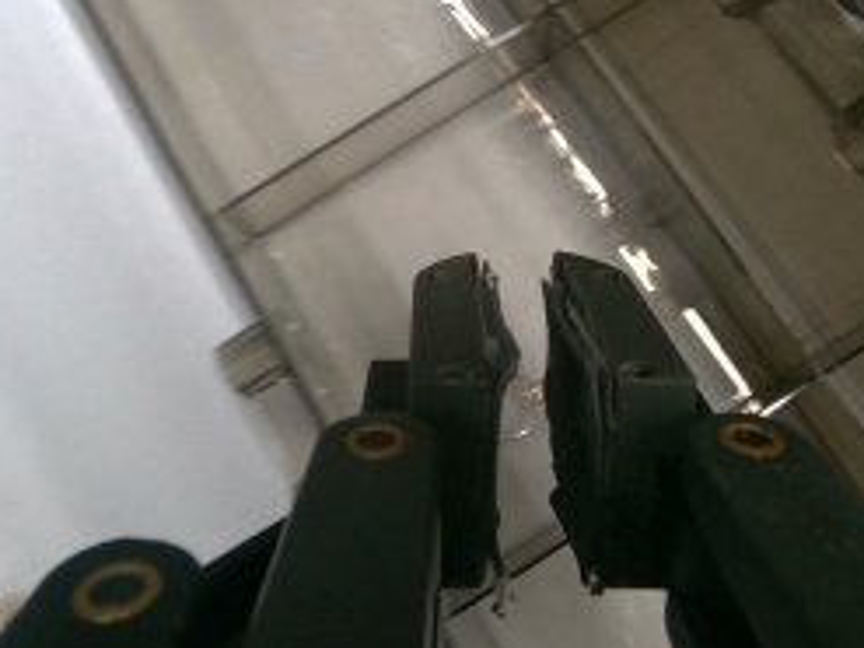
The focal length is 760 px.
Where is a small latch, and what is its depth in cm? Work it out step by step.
Position in the image: (253, 359)
Opposite edges: (234, 333), (266, 392)
Size in the image = sqrt((266 - 234)**2 + (392 - 333)**2) = 67 px
True size ~ 1.0 cm
Distance = focal length * true size / size in the image = 760 * 1.0 / 67 = 11.3 cm
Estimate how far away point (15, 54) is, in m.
0.15
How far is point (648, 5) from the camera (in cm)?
14.6
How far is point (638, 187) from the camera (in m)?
0.14
